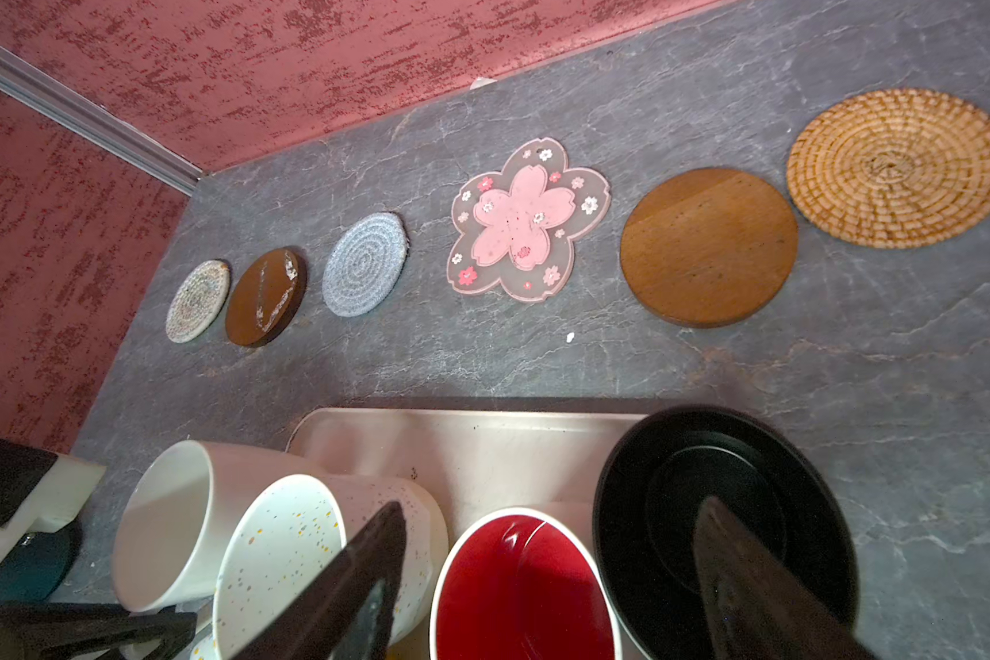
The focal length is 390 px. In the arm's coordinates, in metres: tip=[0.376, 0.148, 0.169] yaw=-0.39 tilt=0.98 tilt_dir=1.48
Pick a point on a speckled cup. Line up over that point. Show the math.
Speckled cup: at (304, 517)
Going straight down, the gripper lands at: (610, 523)
Offset right in the image ~ -0.199 m
Offset up in the image ~ -0.001 m
Image right, in the arm's axes = (cos(yaw), sin(yaw)) = (cos(-0.39), sin(-0.39)) = (0.925, -0.380)
Image up, in the arm's axes = (-sin(yaw), cos(yaw)) = (0.380, 0.925)
Move = offset right * image right + offset up * image up = -0.199 * (0.925, -0.380) + (-0.001) * (0.380, 0.925) = (-0.184, 0.075) m
Goal = tip + move = (0.376, 0.148) + (-0.184, 0.075) = (0.192, 0.223) m
Length of the move = sqrt((-0.184)**2 + 0.075**2) = 0.199 m
Lined up already (within 0.02 m)? 0.199 >= 0.02, so no
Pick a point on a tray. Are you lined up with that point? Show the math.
Tray: at (488, 460)
Going straight down, the gripper lands at: (610, 523)
Offset right in the image ~ -0.108 m
Offset up in the image ~ 0.034 m
Image right, in the arm's axes = (cos(yaw), sin(yaw)) = (cos(-0.39), sin(-0.39)) = (0.925, -0.380)
Image up, in the arm's axes = (-sin(yaw), cos(yaw)) = (0.380, 0.925)
Move = offset right * image right + offset up * image up = -0.108 * (0.925, -0.380) + 0.034 * (0.380, 0.925) = (-0.087, 0.072) m
Goal = tip + move = (0.376, 0.148) + (-0.087, 0.072) = (0.289, 0.220) m
Length of the move = sqrt((-0.087)**2 + 0.072**2) = 0.113 m
Lined up (within 0.02 m)? 0.113 >= 0.02, so no
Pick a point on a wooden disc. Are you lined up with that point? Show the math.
Wooden disc: at (710, 232)
Going straight down, the gripper lands at: (610, 523)
Offset right in the image ~ 0.058 m
Offset up in the image ~ 0.160 m
Image right, in the arm's axes = (cos(yaw), sin(yaw)) = (cos(-0.39), sin(-0.39)) = (0.925, -0.380)
Image up, in the arm's axes = (-sin(yaw), cos(yaw)) = (0.380, 0.925)
Move = offset right * image right + offset up * image up = 0.058 * (0.925, -0.380) + 0.160 * (0.380, 0.925) = (0.114, 0.126) m
Goal = tip + move = (0.376, 0.148) + (0.114, 0.126) = (0.490, 0.274) m
Length of the move = sqrt(0.114**2 + 0.126**2) = 0.170 m
Lined up (within 0.02 m)? 0.170 >= 0.02, so no
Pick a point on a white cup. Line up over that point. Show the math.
White cup: at (193, 495)
Going straight down, the gripper lands at: (610, 523)
Offset right in the image ~ -0.270 m
Offset up in the image ~ 0.010 m
Image right, in the arm's axes = (cos(yaw), sin(yaw)) = (cos(-0.39), sin(-0.39)) = (0.925, -0.380)
Image up, in the arm's axes = (-sin(yaw), cos(yaw)) = (0.380, 0.925)
Move = offset right * image right + offset up * image up = -0.270 * (0.925, -0.380) + 0.010 * (0.380, 0.925) = (-0.246, 0.112) m
Goal = tip + move = (0.376, 0.148) + (-0.246, 0.112) = (0.130, 0.260) m
Length of the move = sqrt((-0.246)**2 + 0.112**2) = 0.270 m
Lined up already (within 0.02 m)? 0.270 >= 0.02, so no
